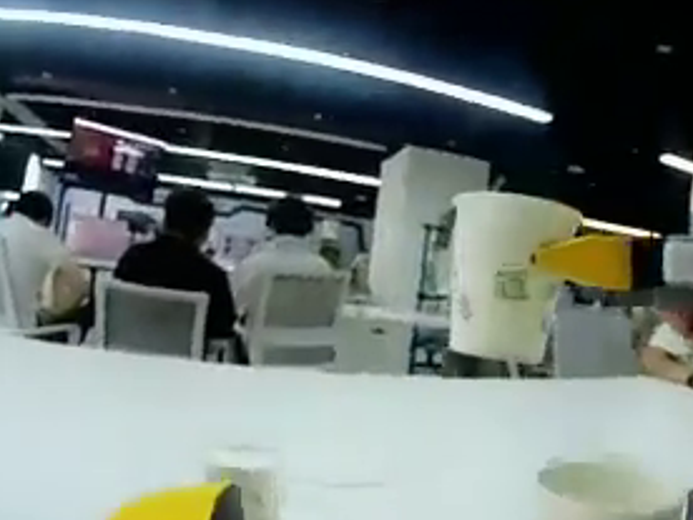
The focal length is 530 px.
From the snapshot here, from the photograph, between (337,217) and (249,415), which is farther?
(337,217)

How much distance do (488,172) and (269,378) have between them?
5154 millimetres

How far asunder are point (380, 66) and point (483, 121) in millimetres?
1329

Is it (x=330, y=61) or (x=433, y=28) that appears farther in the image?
(x=330, y=61)

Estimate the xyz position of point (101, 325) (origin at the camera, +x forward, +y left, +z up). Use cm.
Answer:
(191.8, 97.0, -24.6)

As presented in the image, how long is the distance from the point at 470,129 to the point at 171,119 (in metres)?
3.643

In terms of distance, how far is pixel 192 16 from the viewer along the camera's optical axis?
11.729 ft

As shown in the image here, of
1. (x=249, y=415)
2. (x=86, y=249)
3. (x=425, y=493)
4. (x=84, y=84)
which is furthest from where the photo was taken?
(x=84, y=84)

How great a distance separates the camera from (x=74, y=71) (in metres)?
5.128

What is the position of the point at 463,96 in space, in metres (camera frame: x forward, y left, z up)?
(4.135, -0.915, 1.337)

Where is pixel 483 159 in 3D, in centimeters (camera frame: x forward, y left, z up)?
(572.2, -150.0, 112.4)

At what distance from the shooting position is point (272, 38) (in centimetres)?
381.7

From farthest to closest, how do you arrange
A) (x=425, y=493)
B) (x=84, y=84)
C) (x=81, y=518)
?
(x=84, y=84) > (x=425, y=493) > (x=81, y=518)

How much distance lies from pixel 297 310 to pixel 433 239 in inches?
89.08

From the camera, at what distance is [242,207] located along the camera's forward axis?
6.182 m

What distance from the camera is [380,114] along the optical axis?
513.7cm

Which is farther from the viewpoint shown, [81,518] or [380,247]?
[380,247]

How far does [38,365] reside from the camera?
2.633 ft

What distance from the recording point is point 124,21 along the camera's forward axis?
3543 mm

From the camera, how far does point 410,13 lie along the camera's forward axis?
124.23 inches

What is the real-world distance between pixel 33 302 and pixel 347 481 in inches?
73.44

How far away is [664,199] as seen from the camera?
4.797m

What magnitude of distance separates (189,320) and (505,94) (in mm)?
3234
